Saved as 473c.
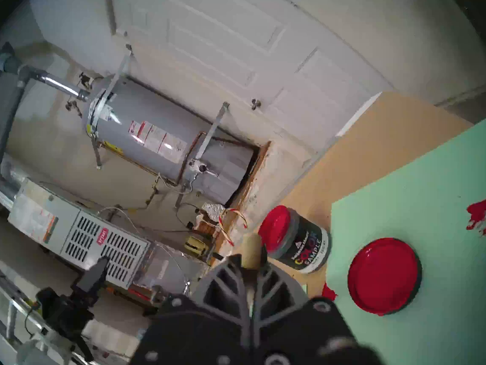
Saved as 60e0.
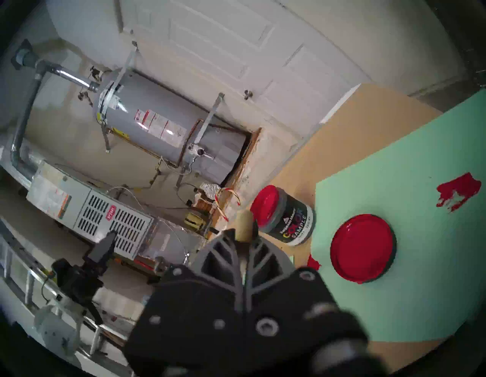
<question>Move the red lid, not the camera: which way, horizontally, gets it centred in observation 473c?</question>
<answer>left</answer>
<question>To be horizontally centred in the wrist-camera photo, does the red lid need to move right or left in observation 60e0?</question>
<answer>left</answer>
